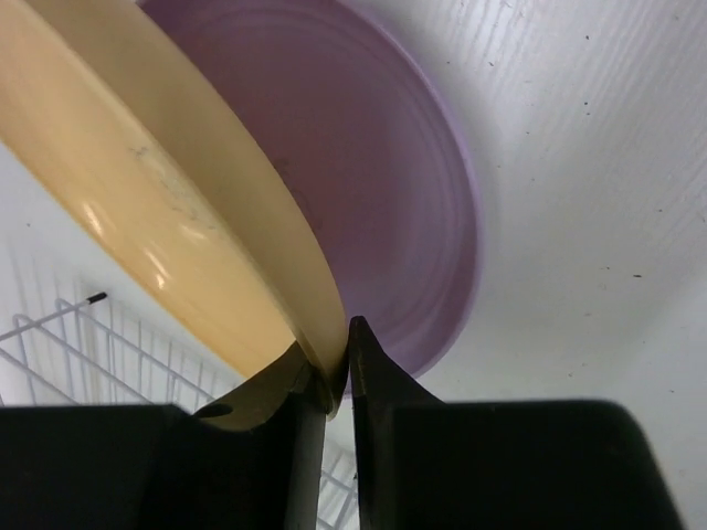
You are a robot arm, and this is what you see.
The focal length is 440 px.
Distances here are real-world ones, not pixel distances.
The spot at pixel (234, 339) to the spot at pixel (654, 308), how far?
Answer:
I'd say 0.181 m.
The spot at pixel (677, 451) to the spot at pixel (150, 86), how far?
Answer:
I'd say 0.240 m.
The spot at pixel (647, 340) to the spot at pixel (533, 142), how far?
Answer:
I'd say 0.093 m.
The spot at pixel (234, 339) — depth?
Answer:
0.213 m, roughly.
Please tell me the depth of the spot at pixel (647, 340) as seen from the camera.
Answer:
0.173 m or so.
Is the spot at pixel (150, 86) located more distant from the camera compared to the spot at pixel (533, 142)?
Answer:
no
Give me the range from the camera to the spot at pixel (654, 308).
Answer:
0.166 m, roughly.
